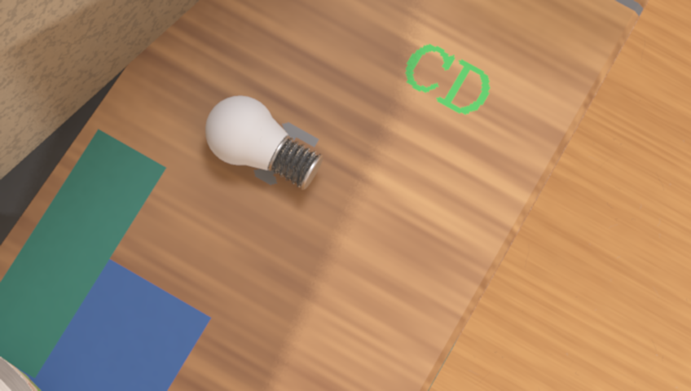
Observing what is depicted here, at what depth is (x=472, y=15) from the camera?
48.2 centimetres

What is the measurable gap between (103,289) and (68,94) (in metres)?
0.057

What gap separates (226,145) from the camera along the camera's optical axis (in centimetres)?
45.5

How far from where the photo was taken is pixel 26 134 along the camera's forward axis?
458 millimetres

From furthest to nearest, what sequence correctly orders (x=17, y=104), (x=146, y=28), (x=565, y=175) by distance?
(x=565, y=175)
(x=146, y=28)
(x=17, y=104)

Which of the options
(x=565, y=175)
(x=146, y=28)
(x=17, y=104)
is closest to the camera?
(x=17, y=104)

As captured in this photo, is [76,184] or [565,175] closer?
[76,184]

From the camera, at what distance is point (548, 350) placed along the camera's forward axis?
1.294 metres

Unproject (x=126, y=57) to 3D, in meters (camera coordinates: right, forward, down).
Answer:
(-0.065, 0.472, -0.041)

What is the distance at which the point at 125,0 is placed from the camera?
43.8cm

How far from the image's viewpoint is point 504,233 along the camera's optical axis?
46.6 cm

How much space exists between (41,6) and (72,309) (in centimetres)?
10.1

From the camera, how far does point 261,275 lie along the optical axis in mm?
463

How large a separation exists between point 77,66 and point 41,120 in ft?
0.070

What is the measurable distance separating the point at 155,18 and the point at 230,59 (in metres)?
0.027

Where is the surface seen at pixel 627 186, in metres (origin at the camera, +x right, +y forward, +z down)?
(0.234, 1.327, -0.008)

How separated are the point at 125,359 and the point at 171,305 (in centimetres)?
2.0

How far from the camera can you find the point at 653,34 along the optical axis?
135.9 cm

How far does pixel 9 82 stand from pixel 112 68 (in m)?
0.055

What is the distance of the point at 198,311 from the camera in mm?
460

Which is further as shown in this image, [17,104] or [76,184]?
[76,184]

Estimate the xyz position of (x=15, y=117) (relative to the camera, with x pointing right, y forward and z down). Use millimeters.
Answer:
(-91, 442, -22)
